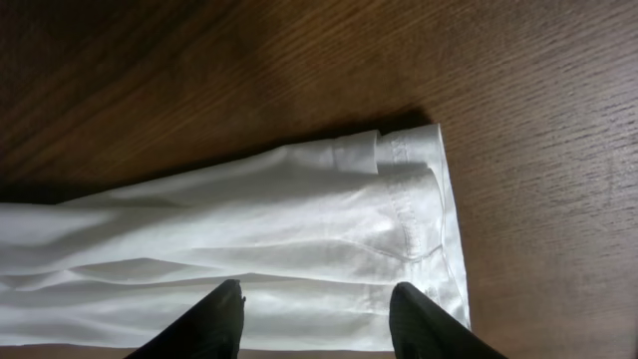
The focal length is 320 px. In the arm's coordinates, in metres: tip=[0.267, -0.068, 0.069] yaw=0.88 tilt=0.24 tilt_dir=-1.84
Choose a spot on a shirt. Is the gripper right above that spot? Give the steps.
Shirt: pixel (298, 229)
Where the gripper would land: (346, 189)
Offset right in the image ≈ -0.024 m
Offset up in the image ≈ -0.028 m
Image right, in the arm's axes = (cos(yaw), sin(yaw)) = (cos(0.88), sin(0.88)) = (0.637, 0.771)
Image up, in the arm's axes = (-sin(yaw), cos(yaw)) = (-0.771, 0.637)
Move = offset right × image right + offset up × image up = -0.024 × (0.637, 0.771) + (-0.028) × (-0.771, 0.637) = (0.006, -0.036) m
Goal = tip + move = (0.267, -0.068) + (0.006, -0.036) = (0.273, -0.104) m
Distance to move = √(0.006² + (-0.036)²) = 0.036 m
Lined up (within 0.02 m)? 0.036 ≥ 0.02, so no
